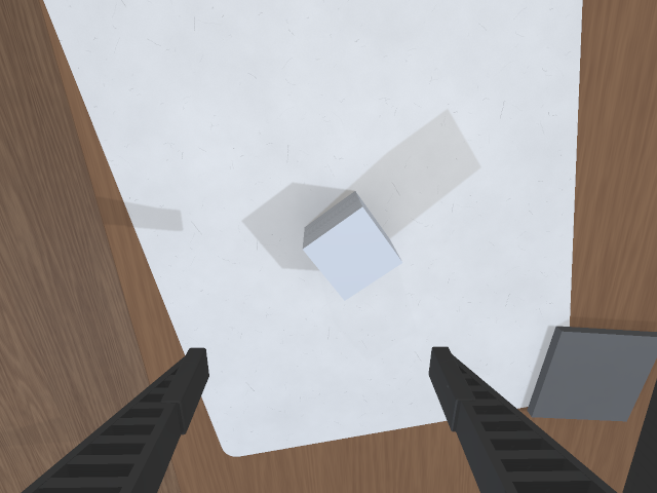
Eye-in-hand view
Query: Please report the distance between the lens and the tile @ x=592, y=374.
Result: 374 mm
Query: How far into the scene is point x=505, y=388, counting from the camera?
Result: 389 mm
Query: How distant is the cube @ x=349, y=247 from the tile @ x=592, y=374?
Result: 298 mm
